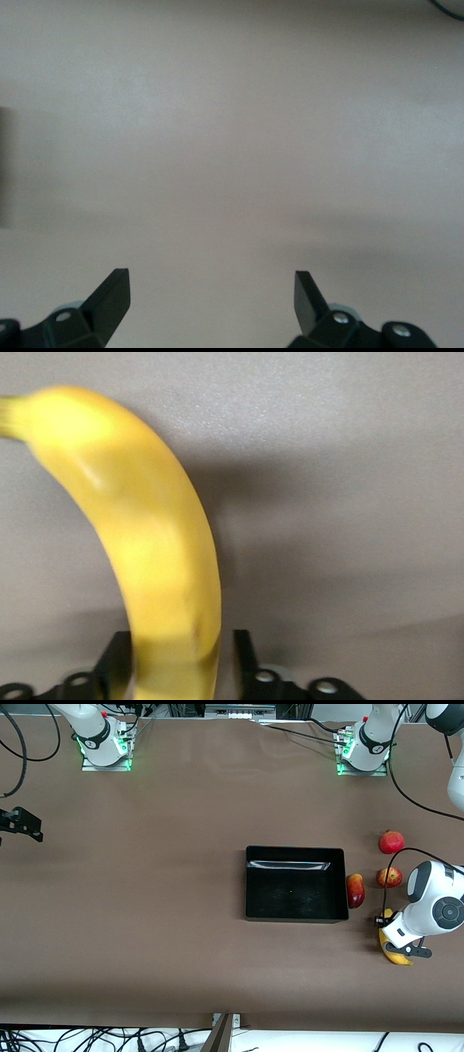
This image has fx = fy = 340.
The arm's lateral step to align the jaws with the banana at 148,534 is 9 mm left.
